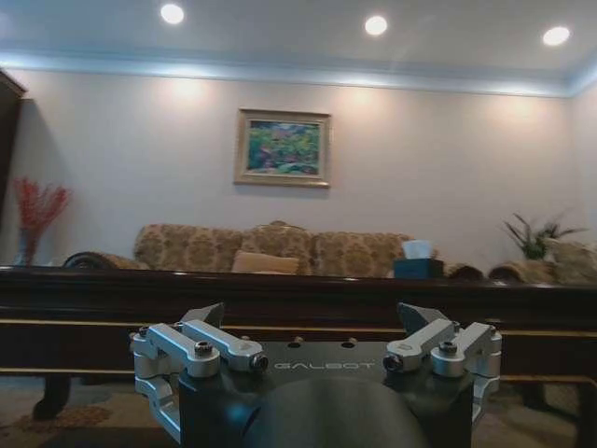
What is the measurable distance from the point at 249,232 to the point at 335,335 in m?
2.110

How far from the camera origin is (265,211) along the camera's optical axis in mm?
3086

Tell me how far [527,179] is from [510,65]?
1.090m

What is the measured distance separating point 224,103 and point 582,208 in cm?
334.5

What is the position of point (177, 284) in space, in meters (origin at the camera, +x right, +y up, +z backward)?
(-0.232, -0.114, -0.730)

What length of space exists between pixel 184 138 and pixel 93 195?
0.885 m

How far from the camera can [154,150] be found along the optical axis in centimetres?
313.4

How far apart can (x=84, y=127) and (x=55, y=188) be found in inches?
22.83

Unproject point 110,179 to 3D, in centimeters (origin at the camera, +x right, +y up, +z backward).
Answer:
(-154.4, 39.8, -306.3)

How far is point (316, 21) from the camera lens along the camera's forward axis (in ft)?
9.550

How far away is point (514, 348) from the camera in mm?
773

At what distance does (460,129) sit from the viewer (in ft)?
10.960

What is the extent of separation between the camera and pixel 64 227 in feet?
9.706

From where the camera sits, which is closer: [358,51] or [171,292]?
[171,292]

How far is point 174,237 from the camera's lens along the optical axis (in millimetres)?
2693

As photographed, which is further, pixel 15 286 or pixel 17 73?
pixel 17 73

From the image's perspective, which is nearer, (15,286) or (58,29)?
(15,286)

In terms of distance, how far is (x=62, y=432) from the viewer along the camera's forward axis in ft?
4.084

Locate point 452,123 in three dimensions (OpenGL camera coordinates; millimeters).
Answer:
(1456, 949, -3347)

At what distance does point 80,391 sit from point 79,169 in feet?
6.535

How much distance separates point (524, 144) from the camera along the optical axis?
11.011 ft
